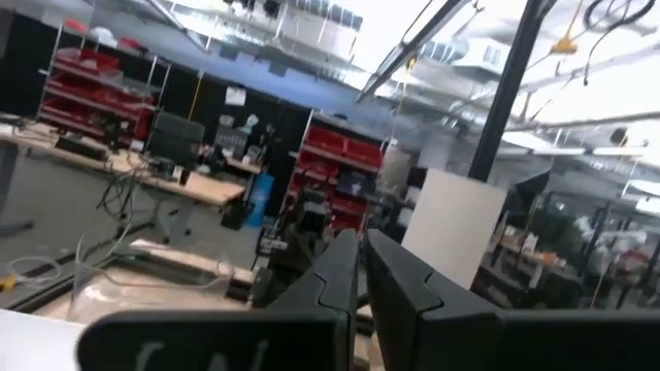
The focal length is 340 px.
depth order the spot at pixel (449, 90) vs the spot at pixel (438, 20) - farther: the spot at pixel (449, 90)
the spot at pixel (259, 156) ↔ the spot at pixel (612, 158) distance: 5.00 m
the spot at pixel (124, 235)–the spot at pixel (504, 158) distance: 5.18 m
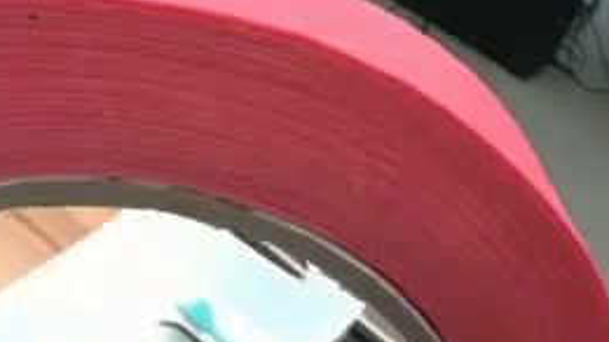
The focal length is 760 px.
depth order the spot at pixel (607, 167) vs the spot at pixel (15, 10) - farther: the spot at pixel (607, 167)
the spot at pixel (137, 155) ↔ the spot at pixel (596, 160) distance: 2.40 m
